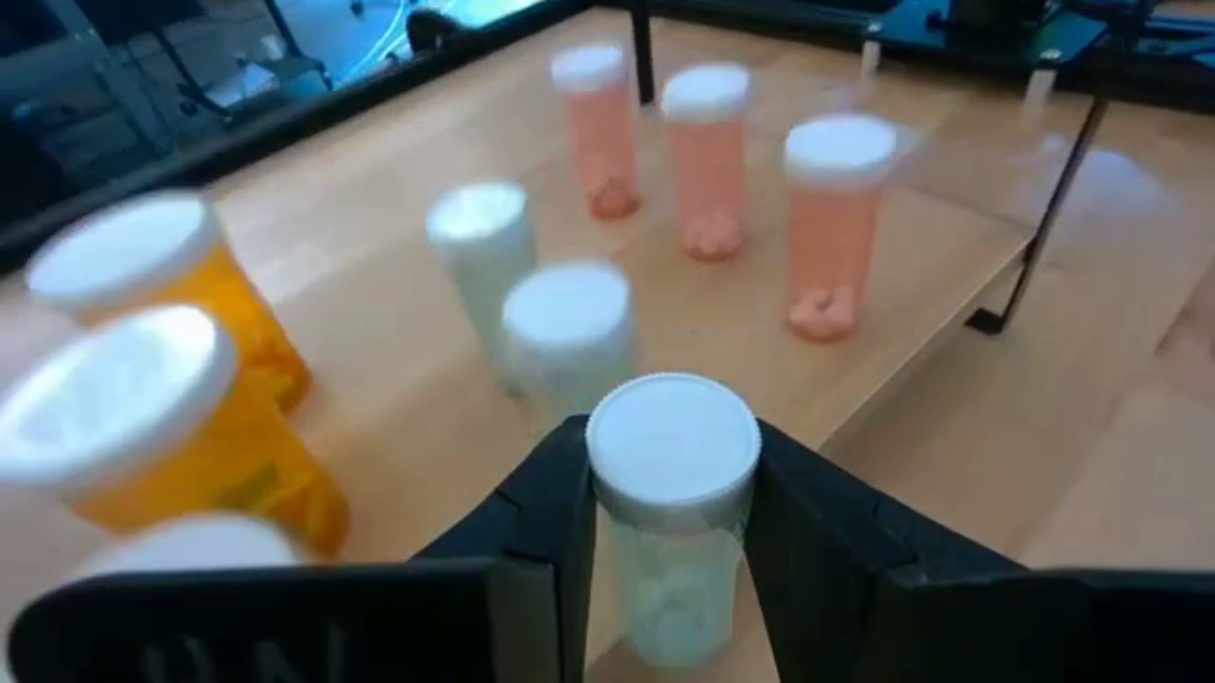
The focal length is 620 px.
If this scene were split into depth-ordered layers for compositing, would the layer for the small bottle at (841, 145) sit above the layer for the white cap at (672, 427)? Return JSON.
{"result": "no"}

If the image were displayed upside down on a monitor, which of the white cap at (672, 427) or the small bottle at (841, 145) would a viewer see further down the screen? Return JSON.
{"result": "the small bottle"}

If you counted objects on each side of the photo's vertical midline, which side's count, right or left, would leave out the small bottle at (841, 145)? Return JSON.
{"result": "left"}

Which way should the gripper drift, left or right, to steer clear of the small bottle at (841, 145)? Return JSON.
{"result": "left"}

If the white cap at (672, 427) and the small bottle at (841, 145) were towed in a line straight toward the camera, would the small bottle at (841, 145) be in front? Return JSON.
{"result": "no"}

